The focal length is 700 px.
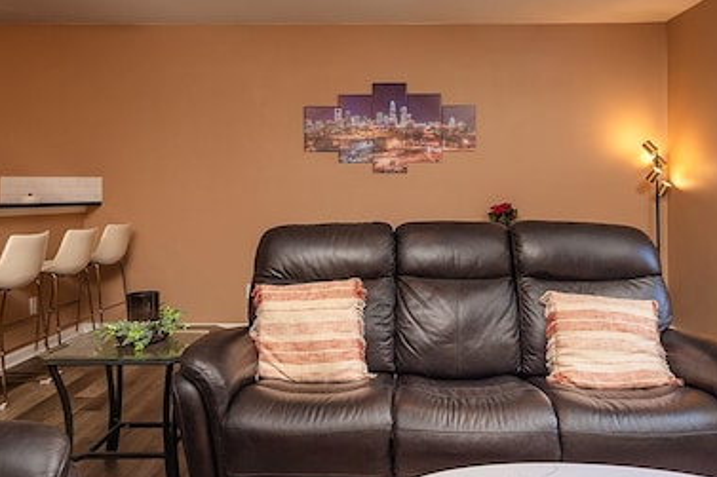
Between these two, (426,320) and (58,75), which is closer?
(426,320)

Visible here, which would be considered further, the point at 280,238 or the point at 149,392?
the point at 149,392

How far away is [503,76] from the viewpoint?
6.02 meters

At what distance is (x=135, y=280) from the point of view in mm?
6149

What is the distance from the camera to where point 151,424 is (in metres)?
3.13

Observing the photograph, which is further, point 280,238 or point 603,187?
point 603,187

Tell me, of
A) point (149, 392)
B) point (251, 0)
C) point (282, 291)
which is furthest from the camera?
point (251, 0)

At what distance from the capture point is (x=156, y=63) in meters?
6.12

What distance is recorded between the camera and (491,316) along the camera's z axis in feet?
9.52

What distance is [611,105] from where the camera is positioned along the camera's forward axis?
597 centimetres

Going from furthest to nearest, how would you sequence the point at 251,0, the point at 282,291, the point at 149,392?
1. the point at 251,0
2. the point at 149,392
3. the point at 282,291

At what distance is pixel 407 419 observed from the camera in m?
2.26

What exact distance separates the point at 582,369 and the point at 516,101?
152 inches

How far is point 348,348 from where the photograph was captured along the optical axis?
8.86 feet

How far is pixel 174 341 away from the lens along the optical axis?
2.88 metres

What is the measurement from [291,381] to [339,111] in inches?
149

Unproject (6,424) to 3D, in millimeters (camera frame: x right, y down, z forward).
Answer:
(-748, 399, 1516)

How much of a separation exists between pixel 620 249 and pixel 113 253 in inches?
158

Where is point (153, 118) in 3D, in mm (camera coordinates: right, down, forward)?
(-1730, -1004, 6121)

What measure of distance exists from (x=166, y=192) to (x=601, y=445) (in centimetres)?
473

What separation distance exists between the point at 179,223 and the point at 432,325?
3733 millimetres

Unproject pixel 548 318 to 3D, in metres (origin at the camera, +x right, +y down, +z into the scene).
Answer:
(0.77, 0.33, 2.81)

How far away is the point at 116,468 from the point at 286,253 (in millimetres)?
1187
